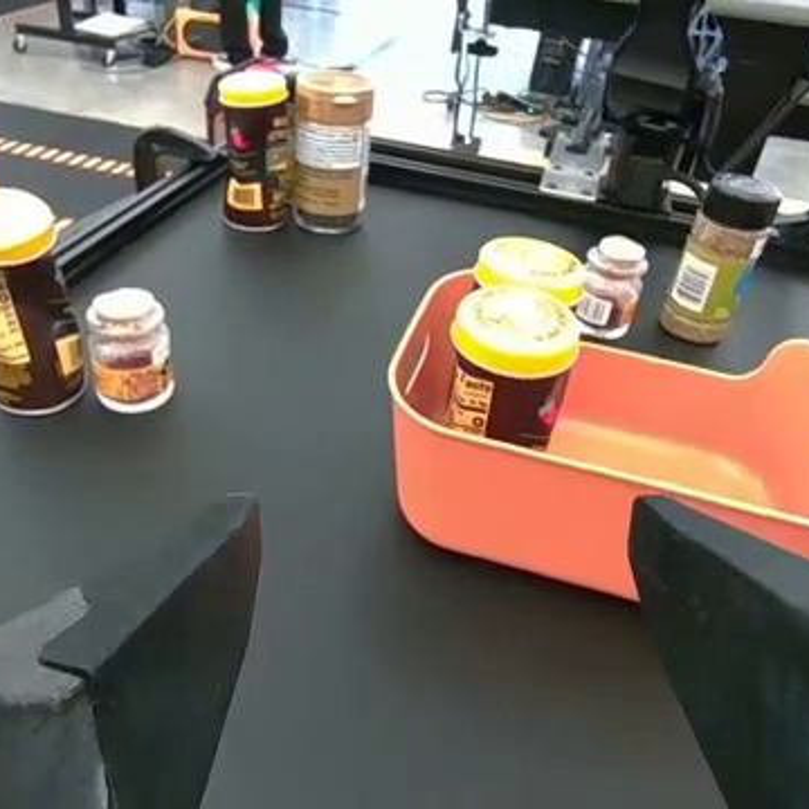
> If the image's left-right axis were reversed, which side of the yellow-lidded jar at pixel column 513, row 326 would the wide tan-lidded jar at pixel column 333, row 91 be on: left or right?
right
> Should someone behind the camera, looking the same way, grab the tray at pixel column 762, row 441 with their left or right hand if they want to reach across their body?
left
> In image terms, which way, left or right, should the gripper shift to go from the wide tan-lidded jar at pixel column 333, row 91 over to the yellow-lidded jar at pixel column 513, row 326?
right
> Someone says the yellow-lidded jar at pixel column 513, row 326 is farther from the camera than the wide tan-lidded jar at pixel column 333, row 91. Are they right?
no
